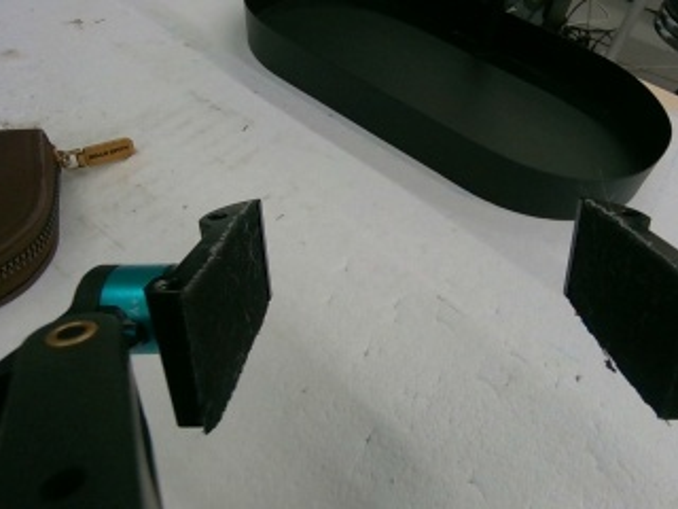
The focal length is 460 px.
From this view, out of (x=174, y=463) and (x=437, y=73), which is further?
(x=437, y=73)

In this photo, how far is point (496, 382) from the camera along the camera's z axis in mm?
174

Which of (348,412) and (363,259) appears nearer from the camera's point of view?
(348,412)

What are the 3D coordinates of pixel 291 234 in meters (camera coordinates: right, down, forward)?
(-0.021, -0.009, 0.216)

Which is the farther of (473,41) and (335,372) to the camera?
(473,41)

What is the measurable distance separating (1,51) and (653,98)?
0.395 m

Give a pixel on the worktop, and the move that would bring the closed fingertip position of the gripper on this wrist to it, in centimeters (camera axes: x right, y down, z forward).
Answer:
(397, 425), offset (0.2, 5.4, 5.1)

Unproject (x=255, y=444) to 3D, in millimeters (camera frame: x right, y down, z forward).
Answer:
(-27, 63, 156)

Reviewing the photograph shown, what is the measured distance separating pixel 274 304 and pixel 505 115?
0.669 ft

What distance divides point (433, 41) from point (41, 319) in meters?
0.314

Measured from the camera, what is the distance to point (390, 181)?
24.4 centimetres

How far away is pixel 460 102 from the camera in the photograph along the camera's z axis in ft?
0.983

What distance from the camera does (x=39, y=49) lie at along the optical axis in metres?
0.297

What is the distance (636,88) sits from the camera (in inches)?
10.91

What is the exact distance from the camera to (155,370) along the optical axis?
171 mm

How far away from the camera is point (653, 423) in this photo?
167 mm

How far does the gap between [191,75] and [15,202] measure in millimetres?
146

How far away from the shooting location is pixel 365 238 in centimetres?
21.7
